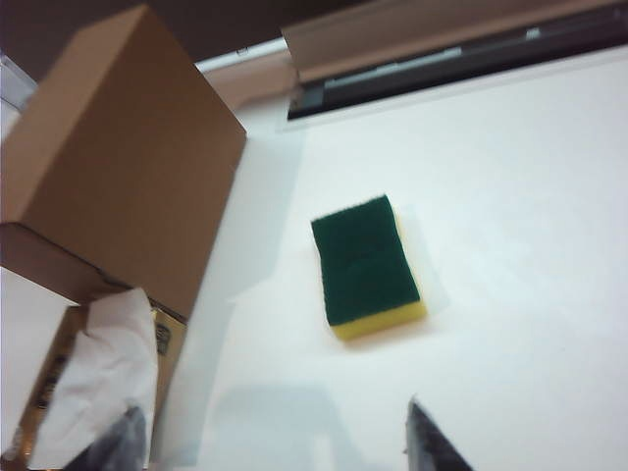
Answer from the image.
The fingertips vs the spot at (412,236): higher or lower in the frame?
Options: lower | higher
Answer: lower
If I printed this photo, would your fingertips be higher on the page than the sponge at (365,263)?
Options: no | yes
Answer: no
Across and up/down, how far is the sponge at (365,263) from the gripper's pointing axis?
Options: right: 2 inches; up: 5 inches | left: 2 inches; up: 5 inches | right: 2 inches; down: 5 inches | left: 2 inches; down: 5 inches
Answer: right: 2 inches; down: 5 inches
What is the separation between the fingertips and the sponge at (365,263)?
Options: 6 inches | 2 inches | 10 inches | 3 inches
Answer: 10 inches
